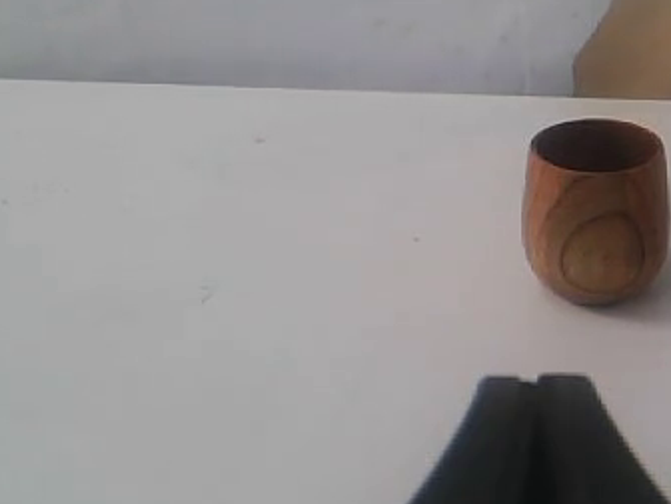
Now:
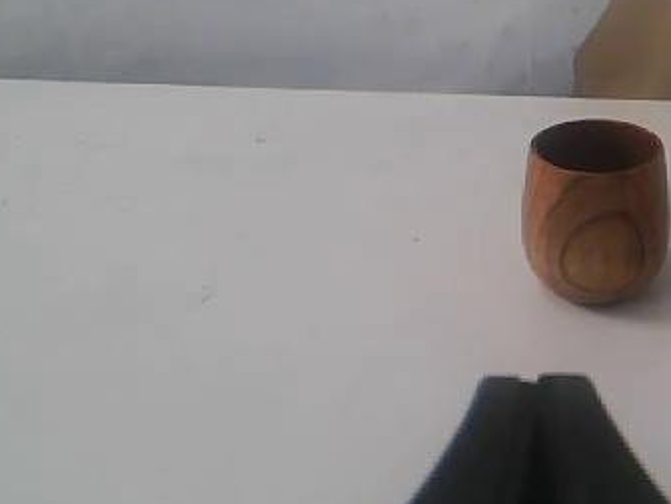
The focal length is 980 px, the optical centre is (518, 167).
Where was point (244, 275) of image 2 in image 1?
[243, 274]
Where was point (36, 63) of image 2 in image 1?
[36, 63]
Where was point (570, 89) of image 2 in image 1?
[569, 90]
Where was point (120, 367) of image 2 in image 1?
[119, 366]
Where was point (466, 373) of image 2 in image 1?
[465, 373]
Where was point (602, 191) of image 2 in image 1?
[602, 190]
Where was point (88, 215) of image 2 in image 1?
[87, 214]
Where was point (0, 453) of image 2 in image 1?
out of view
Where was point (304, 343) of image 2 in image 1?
[303, 342]
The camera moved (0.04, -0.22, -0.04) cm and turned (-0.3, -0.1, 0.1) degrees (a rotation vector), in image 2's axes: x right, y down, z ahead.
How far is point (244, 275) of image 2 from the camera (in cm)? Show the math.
Match in image 1: (243, 274)
Lens distortion: small
Without the rotation = (243, 274) rotated by (0.3, 0.1, -0.1) degrees = (245, 269)
Parallax in y = 269 − 275 = -6 px, too small to triangulate
Estimated depth ≈ 52.8 cm
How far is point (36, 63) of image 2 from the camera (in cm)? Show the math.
Match in image 1: (36, 63)
Lens distortion: small
Without the rotation = (36, 63) rotated by (0.3, 0.1, -0.1) degrees = (38, 59)
Parallax in y = 59 − 63 = -4 px, too small to triangulate
Estimated depth ≈ 83.7 cm
